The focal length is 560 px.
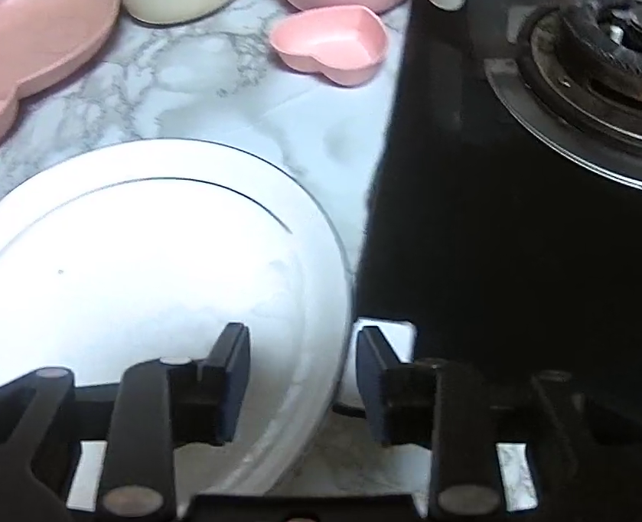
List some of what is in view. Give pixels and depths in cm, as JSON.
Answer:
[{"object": "black gas hob", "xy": [469, 219], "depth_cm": 26.1}]

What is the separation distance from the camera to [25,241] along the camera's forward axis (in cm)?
25.8

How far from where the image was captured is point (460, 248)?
9.93 inches

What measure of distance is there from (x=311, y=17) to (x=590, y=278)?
24.0cm

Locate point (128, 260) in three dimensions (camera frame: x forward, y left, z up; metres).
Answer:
(0.259, 0.091, -0.001)

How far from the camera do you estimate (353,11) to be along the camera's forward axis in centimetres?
35.1

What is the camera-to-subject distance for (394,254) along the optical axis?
0.835 ft

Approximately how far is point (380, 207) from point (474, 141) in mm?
67

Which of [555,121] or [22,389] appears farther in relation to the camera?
[555,121]

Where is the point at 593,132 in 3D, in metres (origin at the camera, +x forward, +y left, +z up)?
(0.274, -0.146, 0.065)

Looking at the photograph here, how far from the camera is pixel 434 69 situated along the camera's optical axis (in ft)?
1.08

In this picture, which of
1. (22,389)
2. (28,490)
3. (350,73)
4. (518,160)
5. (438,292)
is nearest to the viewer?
(28,490)

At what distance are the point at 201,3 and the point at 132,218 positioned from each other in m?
0.21

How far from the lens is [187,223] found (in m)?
0.26

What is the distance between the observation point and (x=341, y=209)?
0.929ft

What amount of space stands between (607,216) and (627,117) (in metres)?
0.07

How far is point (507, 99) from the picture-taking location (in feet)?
0.98

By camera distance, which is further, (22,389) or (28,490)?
(22,389)
